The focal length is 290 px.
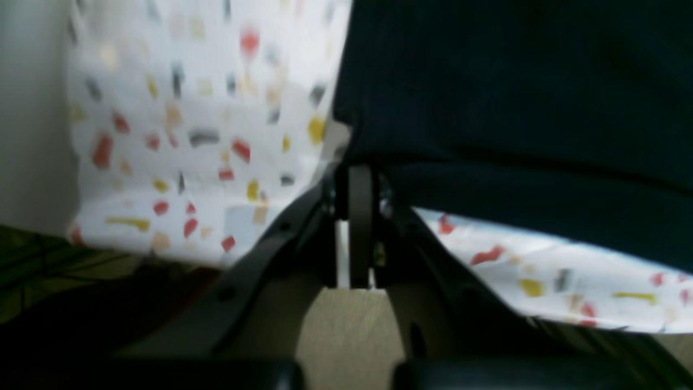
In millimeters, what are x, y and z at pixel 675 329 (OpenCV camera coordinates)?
(195, 79, 172)

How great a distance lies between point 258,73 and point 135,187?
0.11 metres

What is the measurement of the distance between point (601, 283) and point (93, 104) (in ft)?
1.07

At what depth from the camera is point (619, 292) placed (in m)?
0.17

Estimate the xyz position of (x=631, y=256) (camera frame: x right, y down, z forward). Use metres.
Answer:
(0.157, 0.033, 0.164)

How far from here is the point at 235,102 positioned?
0.582ft

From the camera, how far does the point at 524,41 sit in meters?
0.14

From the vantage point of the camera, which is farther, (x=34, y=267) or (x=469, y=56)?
(x=34, y=267)

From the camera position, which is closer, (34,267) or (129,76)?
(129,76)

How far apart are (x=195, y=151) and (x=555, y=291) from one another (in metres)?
0.24

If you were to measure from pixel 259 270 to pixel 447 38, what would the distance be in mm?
143

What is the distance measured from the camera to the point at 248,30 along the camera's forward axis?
0.17 m

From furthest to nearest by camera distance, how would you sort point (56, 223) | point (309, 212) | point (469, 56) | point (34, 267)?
point (34, 267) > point (56, 223) > point (469, 56) > point (309, 212)

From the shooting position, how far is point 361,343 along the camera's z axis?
3.547 ft

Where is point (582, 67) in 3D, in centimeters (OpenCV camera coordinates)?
(11.3, -6.4, 14.4)

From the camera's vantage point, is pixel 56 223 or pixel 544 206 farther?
pixel 56 223

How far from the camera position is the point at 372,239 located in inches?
3.79

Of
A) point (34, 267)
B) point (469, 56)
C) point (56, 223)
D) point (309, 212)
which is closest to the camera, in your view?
point (309, 212)

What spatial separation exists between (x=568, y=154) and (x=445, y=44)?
0.09 metres

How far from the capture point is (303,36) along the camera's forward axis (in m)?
0.17

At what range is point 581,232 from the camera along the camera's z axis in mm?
159

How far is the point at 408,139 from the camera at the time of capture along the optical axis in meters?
0.16

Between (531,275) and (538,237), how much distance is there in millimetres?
25
